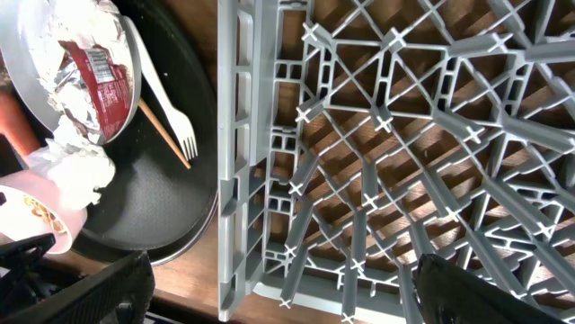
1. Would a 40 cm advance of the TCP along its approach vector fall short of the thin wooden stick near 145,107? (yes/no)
No
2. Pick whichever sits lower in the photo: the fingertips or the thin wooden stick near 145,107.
The fingertips
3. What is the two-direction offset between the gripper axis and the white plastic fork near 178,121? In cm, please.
11.8 cm to the left, 2.1 cm down
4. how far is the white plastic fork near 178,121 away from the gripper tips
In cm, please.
26.4 cm
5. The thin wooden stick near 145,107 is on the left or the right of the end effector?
Left
